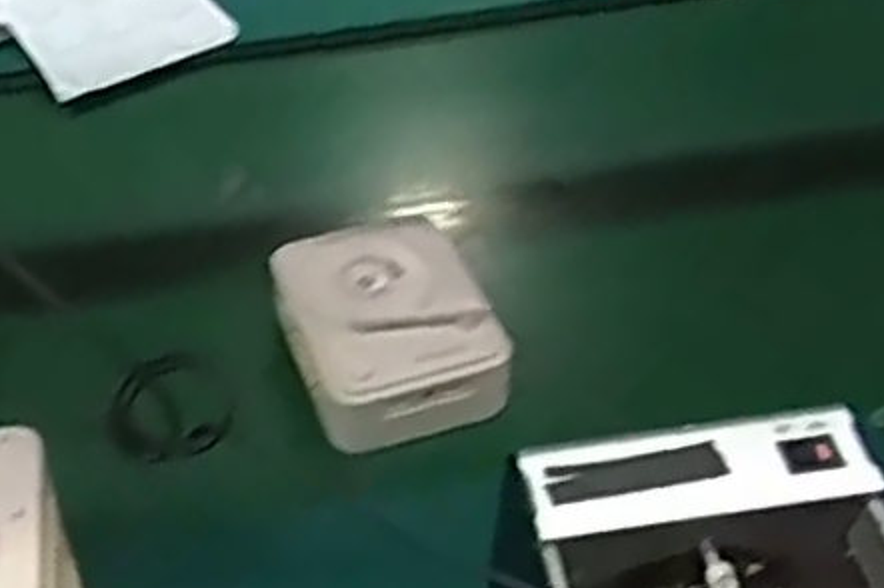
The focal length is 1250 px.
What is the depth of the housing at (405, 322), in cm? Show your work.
Edge pixels: (362, 225), (424, 439)
True span ≈ 11.9 cm
Span in the image = sqrt((424 - 362)^2 + (439 - 225)^2) = 223 px
Distance from the camera = focal length * true span / span in the image = 1250 * 11.9 / 223 = 66.7 cm
